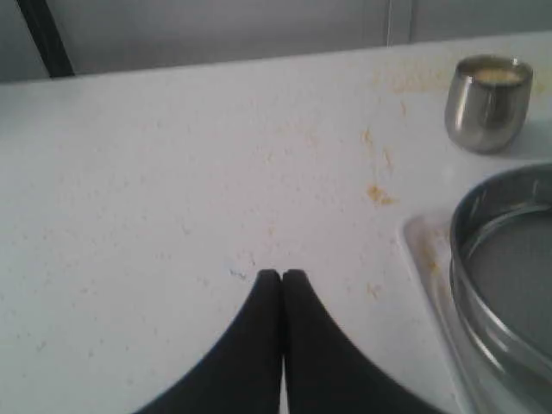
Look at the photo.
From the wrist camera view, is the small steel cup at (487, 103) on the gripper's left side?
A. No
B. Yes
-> A. No
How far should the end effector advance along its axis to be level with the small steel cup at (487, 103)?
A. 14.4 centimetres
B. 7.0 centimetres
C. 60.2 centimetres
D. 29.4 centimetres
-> D. 29.4 centimetres
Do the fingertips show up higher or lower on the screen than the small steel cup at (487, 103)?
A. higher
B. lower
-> B. lower
